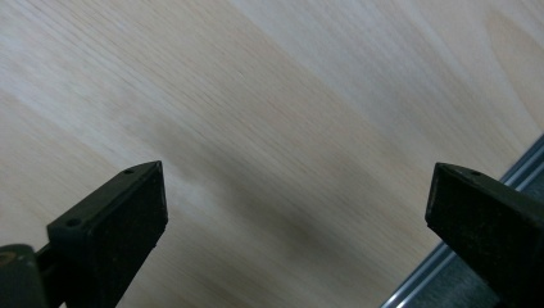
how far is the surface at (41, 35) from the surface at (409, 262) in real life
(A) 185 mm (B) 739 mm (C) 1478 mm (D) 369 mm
A
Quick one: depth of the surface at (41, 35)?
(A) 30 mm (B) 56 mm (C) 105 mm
C
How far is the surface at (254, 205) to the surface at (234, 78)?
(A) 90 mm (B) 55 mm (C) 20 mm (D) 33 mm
B
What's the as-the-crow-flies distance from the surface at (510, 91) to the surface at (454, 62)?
30 mm
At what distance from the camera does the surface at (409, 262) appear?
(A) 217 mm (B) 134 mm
B
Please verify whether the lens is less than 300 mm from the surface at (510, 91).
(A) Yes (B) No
A
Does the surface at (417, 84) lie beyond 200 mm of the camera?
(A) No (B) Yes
A
